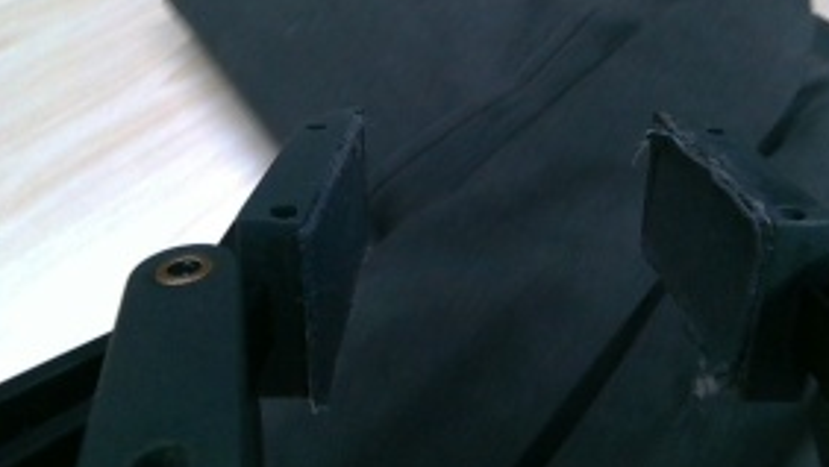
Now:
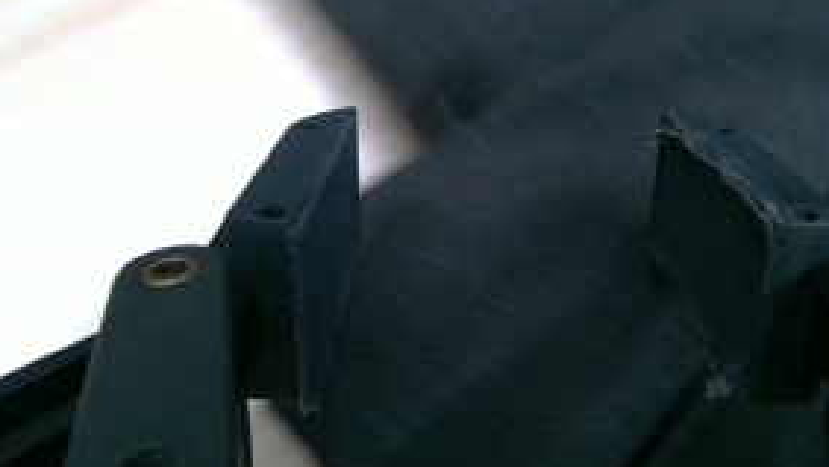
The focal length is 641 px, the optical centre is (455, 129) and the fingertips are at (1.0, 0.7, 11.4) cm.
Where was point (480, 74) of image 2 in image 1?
[388, 206]
